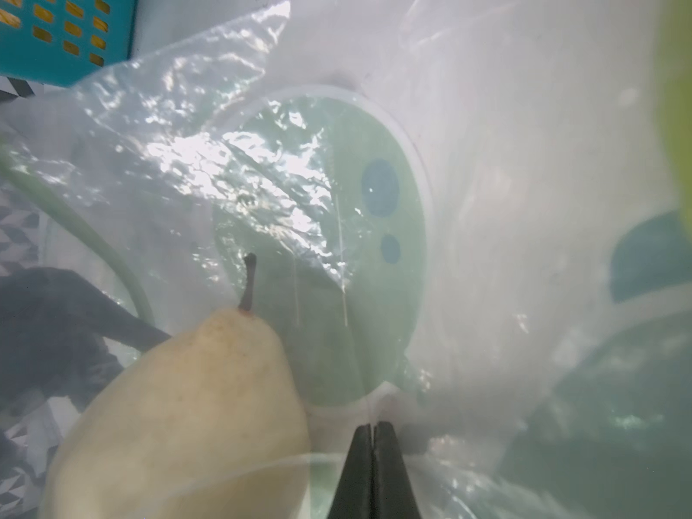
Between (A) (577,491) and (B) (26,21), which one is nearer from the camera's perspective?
(A) (577,491)

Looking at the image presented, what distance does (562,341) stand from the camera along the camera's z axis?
0.230ft

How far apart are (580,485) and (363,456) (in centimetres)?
5.3

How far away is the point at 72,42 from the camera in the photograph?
18.4cm

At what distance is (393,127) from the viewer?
94mm

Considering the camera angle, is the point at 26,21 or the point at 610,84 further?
the point at 26,21

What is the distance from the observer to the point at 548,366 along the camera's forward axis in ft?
0.237

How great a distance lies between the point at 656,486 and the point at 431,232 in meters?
0.073

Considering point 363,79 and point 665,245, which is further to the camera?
point 363,79

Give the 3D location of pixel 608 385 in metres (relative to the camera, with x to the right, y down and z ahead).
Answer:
(0.061, 0.027, 0.065)

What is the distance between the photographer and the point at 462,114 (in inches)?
3.27

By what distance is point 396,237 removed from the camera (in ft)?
0.304

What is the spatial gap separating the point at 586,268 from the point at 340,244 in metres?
0.068

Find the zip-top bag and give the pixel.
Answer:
(197, 148)

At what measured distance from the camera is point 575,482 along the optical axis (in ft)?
0.227

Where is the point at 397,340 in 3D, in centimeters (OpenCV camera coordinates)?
(1.7, 2.5, 9.4)

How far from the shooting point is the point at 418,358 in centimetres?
9.0

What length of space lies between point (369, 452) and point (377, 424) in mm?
12
